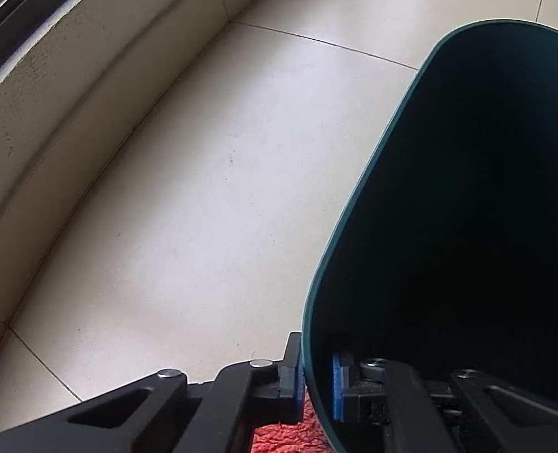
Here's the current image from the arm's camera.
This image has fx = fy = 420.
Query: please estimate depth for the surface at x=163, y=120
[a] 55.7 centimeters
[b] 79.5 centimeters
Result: [a]
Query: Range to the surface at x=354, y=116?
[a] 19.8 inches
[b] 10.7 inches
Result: [a]
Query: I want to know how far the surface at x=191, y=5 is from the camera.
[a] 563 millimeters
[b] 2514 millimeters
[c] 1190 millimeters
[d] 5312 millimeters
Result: [a]
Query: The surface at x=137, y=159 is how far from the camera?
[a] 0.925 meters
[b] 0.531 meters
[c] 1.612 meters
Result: [b]
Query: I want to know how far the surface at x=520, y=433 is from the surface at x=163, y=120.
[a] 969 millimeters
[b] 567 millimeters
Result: [b]
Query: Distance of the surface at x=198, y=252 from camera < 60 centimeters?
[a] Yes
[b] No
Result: [a]
